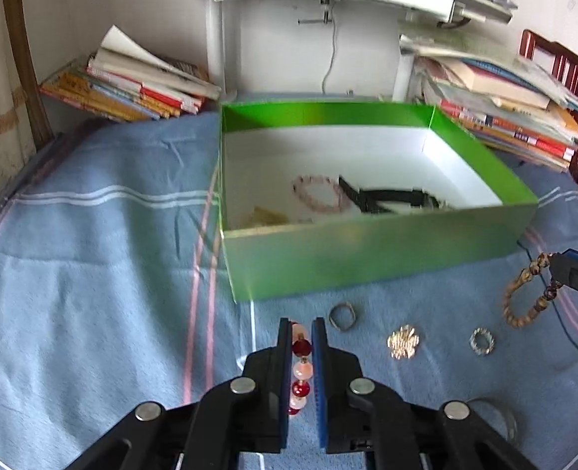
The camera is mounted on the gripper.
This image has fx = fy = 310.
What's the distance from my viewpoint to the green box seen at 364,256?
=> 8.4 in.
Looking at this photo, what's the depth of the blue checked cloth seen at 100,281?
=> 9.3 in.
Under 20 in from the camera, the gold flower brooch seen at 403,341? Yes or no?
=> Yes.
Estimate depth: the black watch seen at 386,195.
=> 11.9 in.
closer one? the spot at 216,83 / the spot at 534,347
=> The spot at 534,347.
